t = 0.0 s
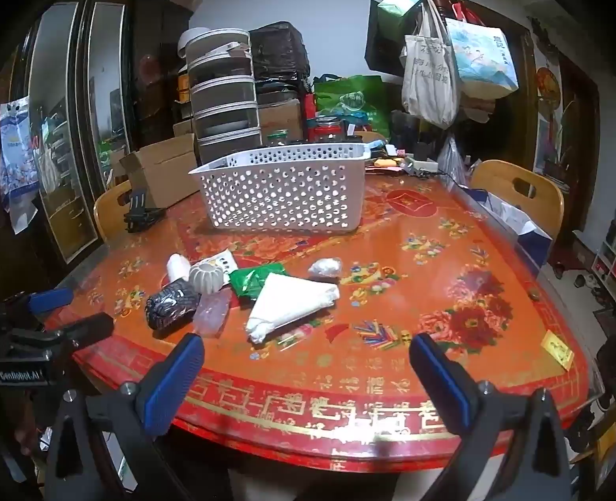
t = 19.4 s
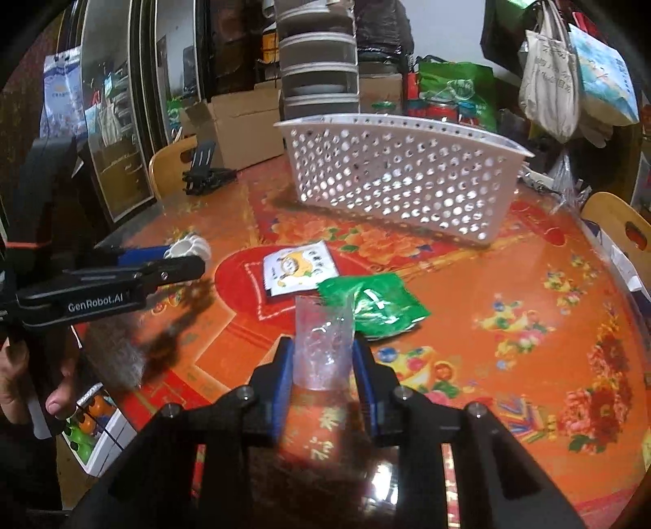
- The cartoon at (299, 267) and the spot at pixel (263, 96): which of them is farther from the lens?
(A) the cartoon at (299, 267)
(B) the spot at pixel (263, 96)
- B
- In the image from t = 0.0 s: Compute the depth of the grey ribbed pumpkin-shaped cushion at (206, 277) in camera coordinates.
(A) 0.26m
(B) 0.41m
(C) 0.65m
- A
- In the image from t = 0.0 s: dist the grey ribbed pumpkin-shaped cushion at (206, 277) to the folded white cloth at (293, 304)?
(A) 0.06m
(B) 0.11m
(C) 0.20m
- B
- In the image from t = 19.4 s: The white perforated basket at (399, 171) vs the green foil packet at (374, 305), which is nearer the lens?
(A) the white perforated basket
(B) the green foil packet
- B
